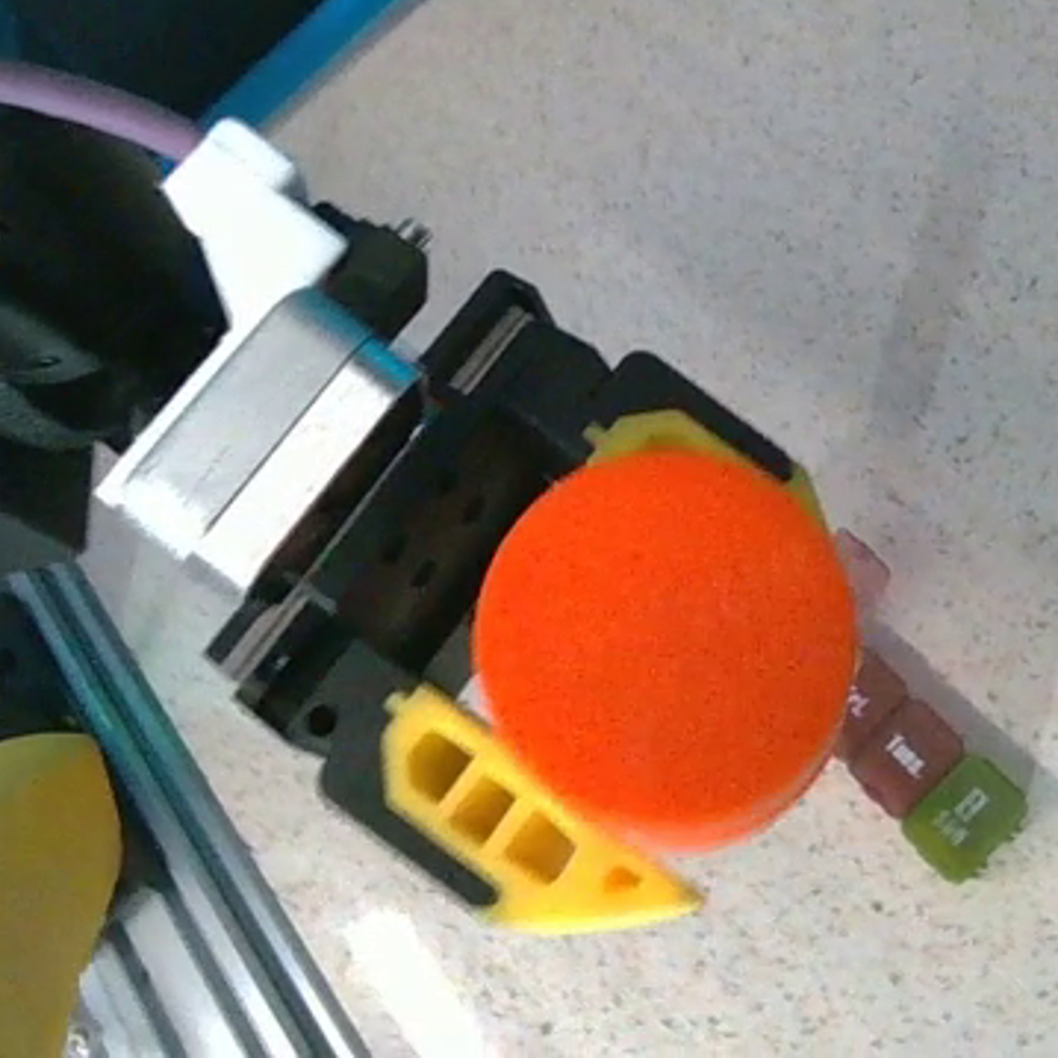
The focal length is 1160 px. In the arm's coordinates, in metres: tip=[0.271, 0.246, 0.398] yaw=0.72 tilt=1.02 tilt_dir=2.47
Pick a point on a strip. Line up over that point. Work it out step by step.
Strip: pixel (926, 758)
Spot straight below the gripper: (945, 980)
Error right in the picture ≈ 0.005 m
Error up in the picture ≈ 0.073 m
Picture right, in the arm's axes = (cos(yaw), sin(yaw)) = (cos(0.72), sin(0.72)) = (0.752, 0.659)
Picture up, in the arm's axes = (-sin(yaw), cos(yaw)) = (-0.659, 0.752)
Move = error right × picture right + error up × picture up = 0.005 × (0.752, 0.659) + 0.073 × (-0.659, 0.752) = (-0.044, 0.058) m
New position = tip + move = (0.271, 0.246) + (-0.044, 0.058) = (0.227, 0.304) m
Distance to move = √((-0.044)² + 0.058²) = 0.073 m
Lined up before the move (within 0.02 m)? 0.073 ≥ 0.02, so no
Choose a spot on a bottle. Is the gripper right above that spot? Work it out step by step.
Bottle: pixel (667, 649)
Spot straight below the gripper: (945, 980)
Error right in the picture ≈ -0.009 m
Error up in the picture ≈ 0.026 m
Picture right, in the arm's axes = (cos(yaw), sin(yaw)) = (cos(0.72), sin(0.72)) = (0.752, 0.659)
Picture up, in the arm's axes = (-sin(yaw), cos(yaw)) = (-0.659, 0.752)
Move = error right × picture right + error up × picture up = -0.009 × (0.752, 0.659) + 0.026 × (-0.659, 0.752) = (-0.024, 0.014) m
New position = tip + move = (0.271, 0.246) + (-0.024, 0.014) = (0.247, 0.260) m
Distance to move = √((-0.024)² + 0.014²) = 0.028 m
Lined up (within 0.02 m)? 0.028 ≥ 0.02, so no
